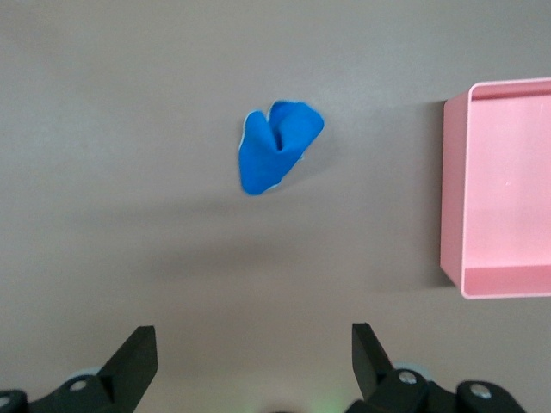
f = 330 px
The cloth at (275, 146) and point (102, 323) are 20.0 inches apart.
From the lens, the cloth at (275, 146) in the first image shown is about 20.6 inches away.
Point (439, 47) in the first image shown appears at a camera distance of 21.4 inches.
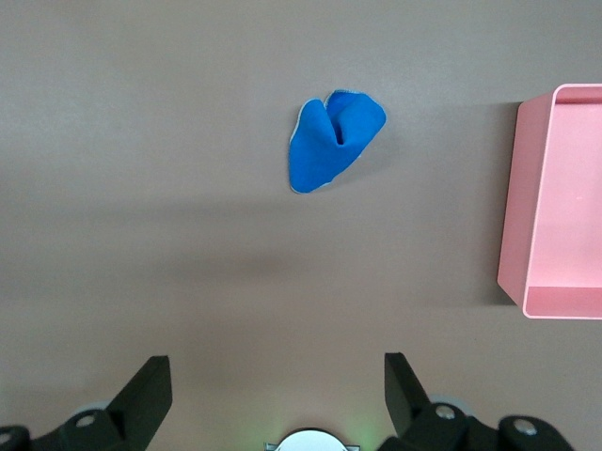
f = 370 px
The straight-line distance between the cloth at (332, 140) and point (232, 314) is 14.3 inches.
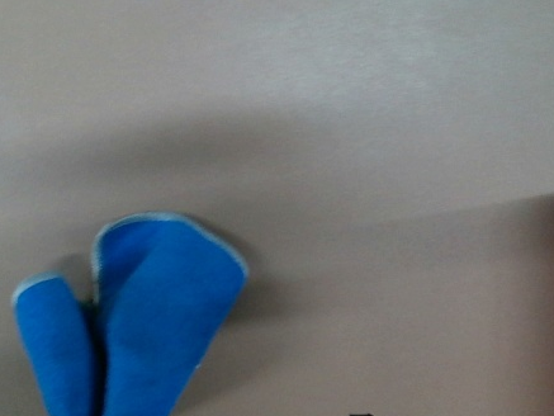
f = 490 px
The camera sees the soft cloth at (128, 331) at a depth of 10.2 inches.
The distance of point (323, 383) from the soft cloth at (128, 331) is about 5.7 inches.
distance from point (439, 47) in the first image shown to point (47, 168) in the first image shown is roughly 28.6 inches
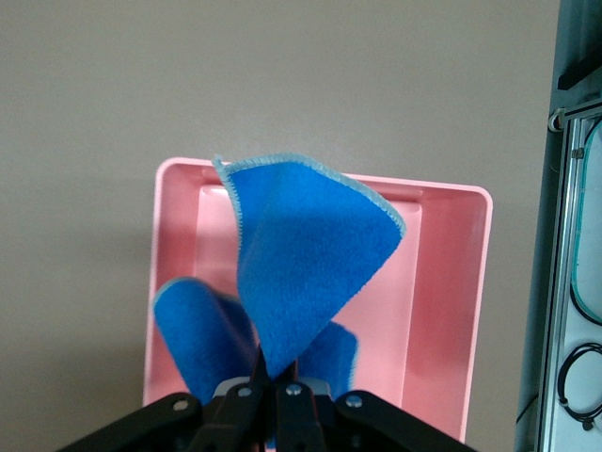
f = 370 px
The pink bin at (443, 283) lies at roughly 12.7 inches from the camera.
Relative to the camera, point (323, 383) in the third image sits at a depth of 13.1 inches.
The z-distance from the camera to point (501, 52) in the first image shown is 21.2 inches.
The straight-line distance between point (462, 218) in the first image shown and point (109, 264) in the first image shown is 24.9 inches.
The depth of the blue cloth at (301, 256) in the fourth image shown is 5.6 inches.
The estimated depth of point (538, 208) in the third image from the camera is 12.2 inches.
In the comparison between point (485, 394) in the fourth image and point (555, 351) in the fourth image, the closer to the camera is point (485, 394) in the fourth image.
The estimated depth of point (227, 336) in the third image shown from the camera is 12.8 inches.
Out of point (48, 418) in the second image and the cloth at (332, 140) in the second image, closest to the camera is the cloth at (332, 140) in the second image.
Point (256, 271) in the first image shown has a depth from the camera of 24.9 inches.
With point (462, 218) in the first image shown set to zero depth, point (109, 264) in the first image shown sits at 5.9 inches.
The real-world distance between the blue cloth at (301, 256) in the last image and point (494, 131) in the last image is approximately 12.5 inches.
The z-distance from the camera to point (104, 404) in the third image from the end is 28.2 inches.
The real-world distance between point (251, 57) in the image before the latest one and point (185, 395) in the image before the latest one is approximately 9.0 inches.
